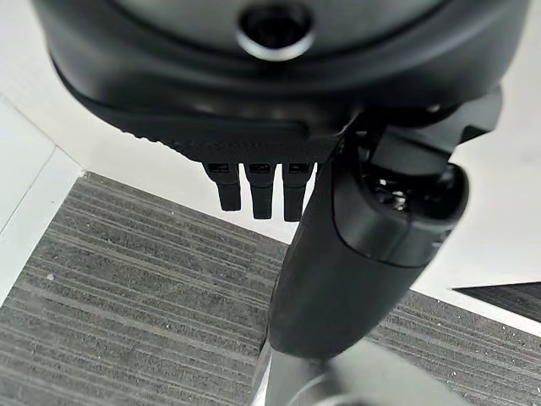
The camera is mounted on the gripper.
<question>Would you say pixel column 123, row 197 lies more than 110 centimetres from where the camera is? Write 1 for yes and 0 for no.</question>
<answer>0</answer>
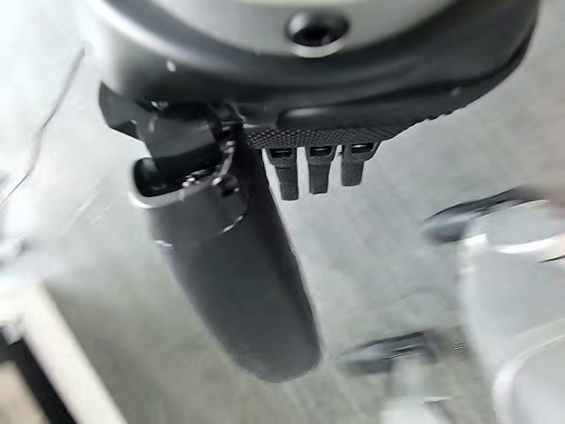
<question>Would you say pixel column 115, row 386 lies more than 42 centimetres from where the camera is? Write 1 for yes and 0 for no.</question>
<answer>1</answer>
